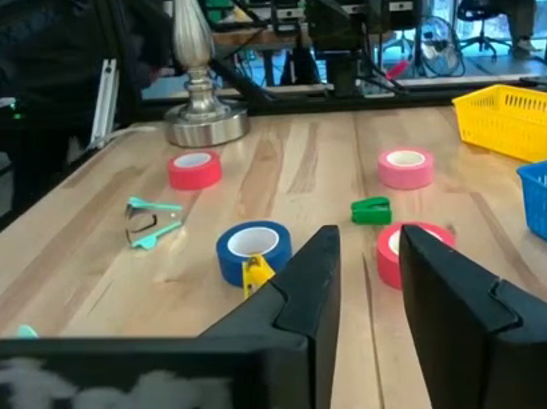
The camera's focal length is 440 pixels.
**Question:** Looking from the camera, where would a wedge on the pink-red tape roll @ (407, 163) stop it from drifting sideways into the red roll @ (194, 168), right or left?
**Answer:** left

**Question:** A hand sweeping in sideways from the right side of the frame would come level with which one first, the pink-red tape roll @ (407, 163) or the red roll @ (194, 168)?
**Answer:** the pink-red tape roll

